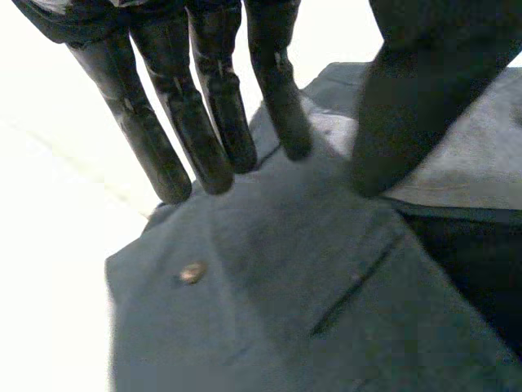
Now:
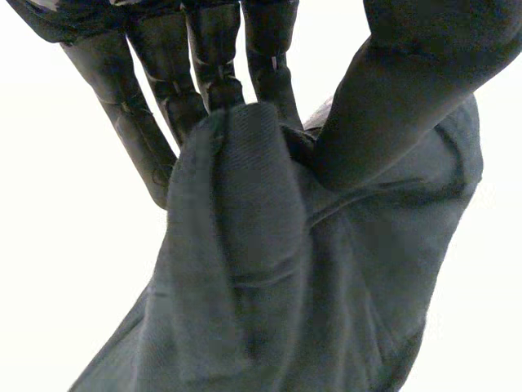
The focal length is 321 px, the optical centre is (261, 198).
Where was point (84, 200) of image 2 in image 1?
out of view
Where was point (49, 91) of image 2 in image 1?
out of view
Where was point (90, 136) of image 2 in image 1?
out of view
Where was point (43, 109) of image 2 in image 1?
out of view
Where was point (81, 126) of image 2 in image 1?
out of view
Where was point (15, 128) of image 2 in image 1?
out of view
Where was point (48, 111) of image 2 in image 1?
out of view
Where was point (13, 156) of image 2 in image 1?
out of view
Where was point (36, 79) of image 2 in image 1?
out of view
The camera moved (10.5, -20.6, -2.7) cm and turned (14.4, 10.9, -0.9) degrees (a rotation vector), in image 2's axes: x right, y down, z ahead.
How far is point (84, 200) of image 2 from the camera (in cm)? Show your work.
Match in image 1: out of view, so can't triangulate
Estimated depth ≈ 51.5 cm
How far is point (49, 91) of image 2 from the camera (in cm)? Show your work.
Match in image 1: out of view, so can't triangulate
Estimated depth ≈ 49.0 cm
